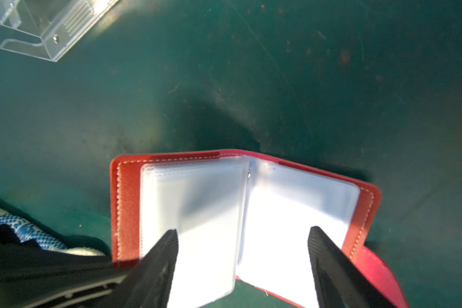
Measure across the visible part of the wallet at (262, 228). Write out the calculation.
True size ≈ 14.3 cm
Edges: (112, 228), (368, 228)
Size in the image = 368 − 112 = 256 px
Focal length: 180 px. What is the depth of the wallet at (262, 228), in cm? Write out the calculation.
Distance = focal length × true size / size in the image = 180 × 14.3 / 256 = 10.1 cm
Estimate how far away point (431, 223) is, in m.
0.102
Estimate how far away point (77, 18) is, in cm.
14.4
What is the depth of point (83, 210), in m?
0.197
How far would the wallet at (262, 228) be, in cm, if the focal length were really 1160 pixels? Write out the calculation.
Distance = focal length × true size / size in the image = 1160 × 14.3 / 256 = 64.8 cm
